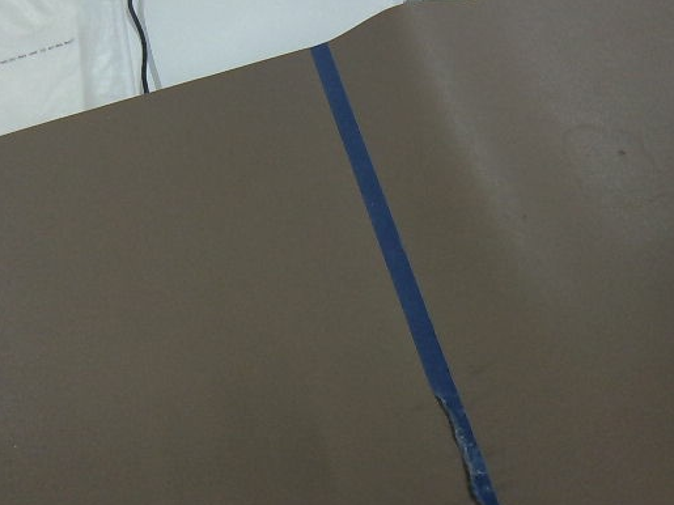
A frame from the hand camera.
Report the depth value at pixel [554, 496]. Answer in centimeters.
24 cm
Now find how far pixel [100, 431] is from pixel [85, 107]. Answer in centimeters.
29 cm
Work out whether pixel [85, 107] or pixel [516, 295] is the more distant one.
Pixel [85, 107]
